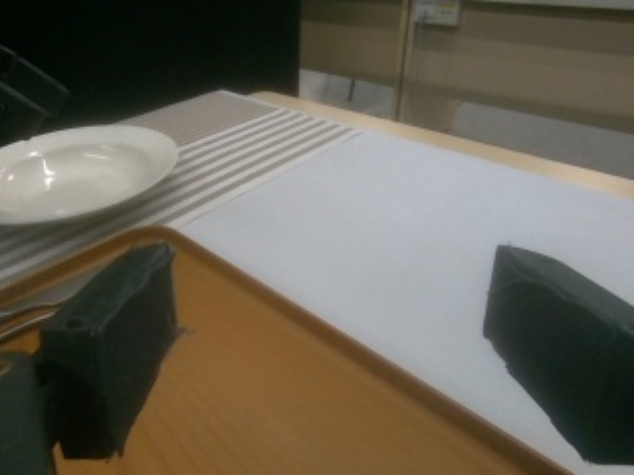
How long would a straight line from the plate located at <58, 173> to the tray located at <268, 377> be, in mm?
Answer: Around 349 millimetres, point to point.
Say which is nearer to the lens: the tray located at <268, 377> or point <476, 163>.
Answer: Looks like the tray located at <268, 377>.
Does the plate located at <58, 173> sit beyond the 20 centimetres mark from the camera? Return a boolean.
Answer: true
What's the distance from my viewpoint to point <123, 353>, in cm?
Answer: Somewhere near 6.7 centimetres.
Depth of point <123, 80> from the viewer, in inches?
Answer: About 32.2 inches.
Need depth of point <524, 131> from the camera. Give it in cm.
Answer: Roughly 147.9 centimetres.
